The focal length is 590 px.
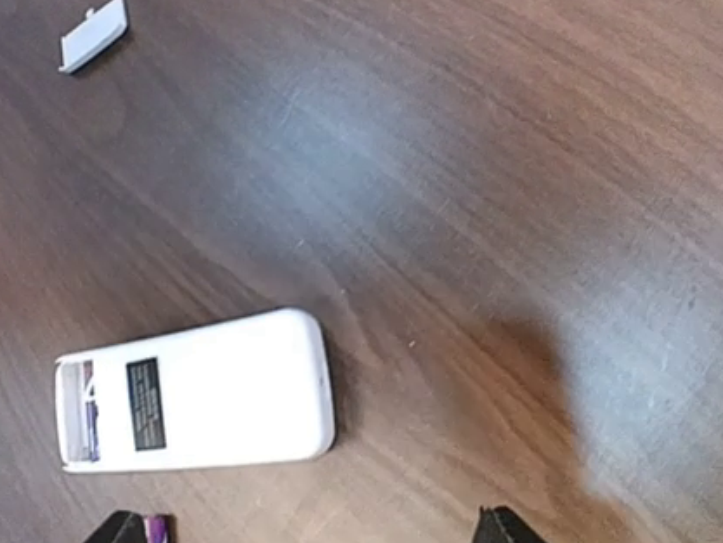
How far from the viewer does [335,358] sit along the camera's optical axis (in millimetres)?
216

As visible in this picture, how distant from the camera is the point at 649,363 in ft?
0.584

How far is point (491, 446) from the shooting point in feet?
0.626

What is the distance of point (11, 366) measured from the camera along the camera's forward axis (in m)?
0.275

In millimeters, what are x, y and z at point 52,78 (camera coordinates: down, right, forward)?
(-116, -187, 310)

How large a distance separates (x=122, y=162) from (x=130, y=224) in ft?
0.118

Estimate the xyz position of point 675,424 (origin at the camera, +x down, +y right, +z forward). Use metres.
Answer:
(0.051, 0.103, 0.171)

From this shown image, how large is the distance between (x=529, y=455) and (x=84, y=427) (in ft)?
0.594

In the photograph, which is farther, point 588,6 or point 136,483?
point 136,483

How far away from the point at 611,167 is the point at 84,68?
283 millimetres

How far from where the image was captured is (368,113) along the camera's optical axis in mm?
230

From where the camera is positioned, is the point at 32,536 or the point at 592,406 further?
the point at 32,536

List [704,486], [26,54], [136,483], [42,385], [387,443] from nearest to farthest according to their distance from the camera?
[704,486], [387,443], [136,483], [42,385], [26,54]

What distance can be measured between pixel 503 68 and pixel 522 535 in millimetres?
178

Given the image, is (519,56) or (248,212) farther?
(248,212)

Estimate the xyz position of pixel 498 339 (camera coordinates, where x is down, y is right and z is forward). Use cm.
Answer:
(2.3, 4.7, 19.7)

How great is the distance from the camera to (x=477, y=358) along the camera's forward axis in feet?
0.650

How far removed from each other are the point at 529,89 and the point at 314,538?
18.5 cm

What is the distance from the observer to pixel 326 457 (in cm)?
20.9

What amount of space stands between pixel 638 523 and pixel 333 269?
0.143m

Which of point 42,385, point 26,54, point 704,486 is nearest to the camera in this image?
point 704,486

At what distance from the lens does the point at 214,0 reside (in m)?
0.274

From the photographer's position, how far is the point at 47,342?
0.268 metres
